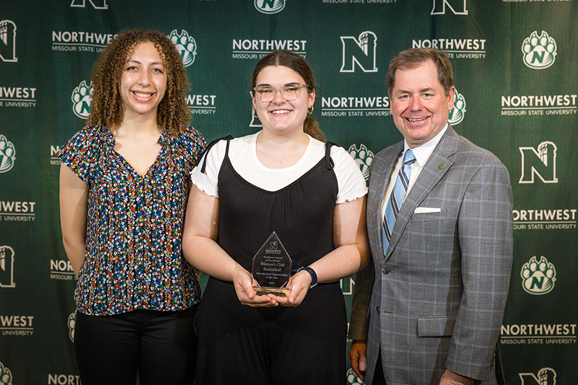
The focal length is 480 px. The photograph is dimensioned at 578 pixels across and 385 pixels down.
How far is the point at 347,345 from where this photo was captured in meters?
3.17

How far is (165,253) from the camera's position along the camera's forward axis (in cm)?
176

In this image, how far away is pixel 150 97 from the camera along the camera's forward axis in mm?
1815

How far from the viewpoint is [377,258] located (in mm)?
1694

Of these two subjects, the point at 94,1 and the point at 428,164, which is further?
the point at 94,1

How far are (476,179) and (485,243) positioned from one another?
202 mm

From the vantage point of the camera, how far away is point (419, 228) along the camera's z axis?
5.17ft

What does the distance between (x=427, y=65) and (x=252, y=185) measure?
746 millimetres

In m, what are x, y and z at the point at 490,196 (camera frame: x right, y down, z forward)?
(0.63, 0.01, 1.50)

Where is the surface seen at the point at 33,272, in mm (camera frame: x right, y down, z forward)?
(-1610, 503, 3004)

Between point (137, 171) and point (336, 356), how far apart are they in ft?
3.23

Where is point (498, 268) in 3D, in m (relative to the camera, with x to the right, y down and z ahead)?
(0.66, 0.24, 1.50)

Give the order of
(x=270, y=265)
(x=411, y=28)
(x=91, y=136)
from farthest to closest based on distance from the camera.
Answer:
(x=411, y=28)
(x=91, y=136)
(x=270, y=265)

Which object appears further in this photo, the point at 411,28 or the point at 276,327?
the point at 411,28

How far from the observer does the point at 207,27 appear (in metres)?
2.95

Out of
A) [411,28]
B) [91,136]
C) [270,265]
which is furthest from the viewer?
[411,28]

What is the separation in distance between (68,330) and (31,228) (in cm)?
68

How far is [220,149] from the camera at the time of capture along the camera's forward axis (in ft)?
5.77

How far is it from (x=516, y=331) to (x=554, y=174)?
1.01 metres

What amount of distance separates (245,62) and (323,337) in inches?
74.6

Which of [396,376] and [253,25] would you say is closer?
[396,376]

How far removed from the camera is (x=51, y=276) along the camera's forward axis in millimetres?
3006

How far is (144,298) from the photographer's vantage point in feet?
5.65
